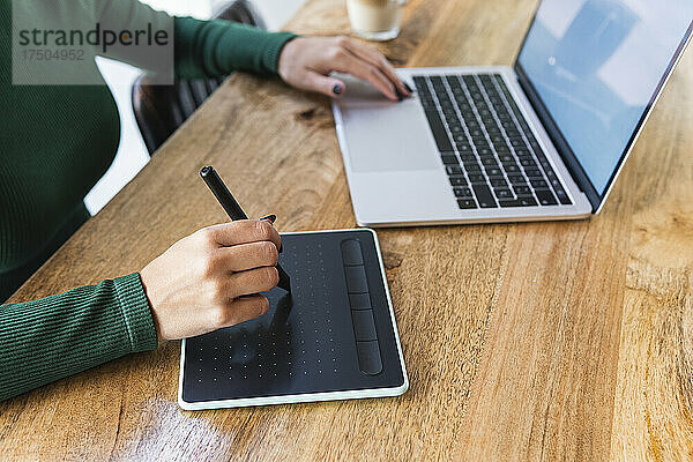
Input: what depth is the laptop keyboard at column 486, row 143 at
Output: Depth: 40.2 inches.
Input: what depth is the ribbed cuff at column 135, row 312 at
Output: Depth: 30.9 inches.
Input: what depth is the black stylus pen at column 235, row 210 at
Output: Depth: 32.2 inches.
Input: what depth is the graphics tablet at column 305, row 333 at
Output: Depth: 31.6 inches.
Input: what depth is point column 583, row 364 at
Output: Depth: 31.4 inches.
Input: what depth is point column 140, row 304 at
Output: Depth: 31.0 inches.
